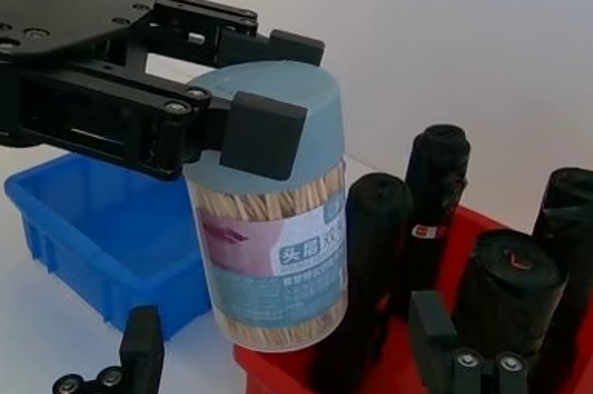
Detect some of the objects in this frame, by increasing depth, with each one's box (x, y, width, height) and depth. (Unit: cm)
- black plastic roll: [453, 229, 112, 142], 28.6 cm
- black plastic roll: [390, 125, 80, 195], 40.6 cm
- blue plastic basket: [5, 155, 204, 182], 53.5 cm

